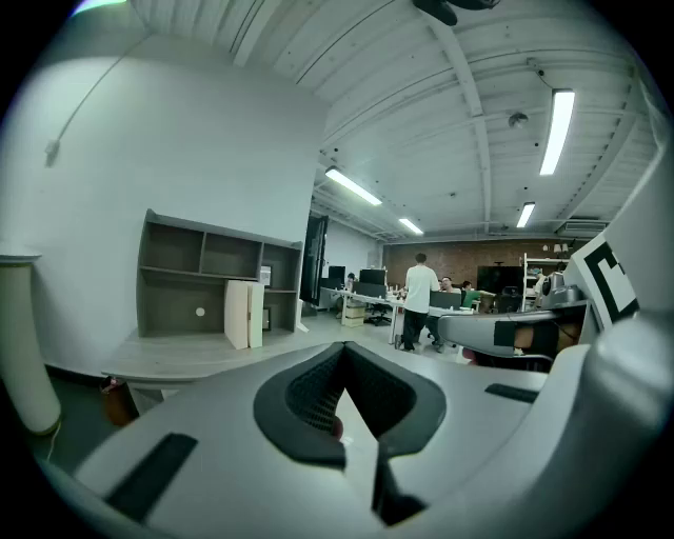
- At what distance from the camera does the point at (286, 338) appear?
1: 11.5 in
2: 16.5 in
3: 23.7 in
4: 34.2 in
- 4
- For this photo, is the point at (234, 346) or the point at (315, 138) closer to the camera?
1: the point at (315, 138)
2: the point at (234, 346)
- 2
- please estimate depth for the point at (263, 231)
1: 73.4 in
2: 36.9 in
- 2
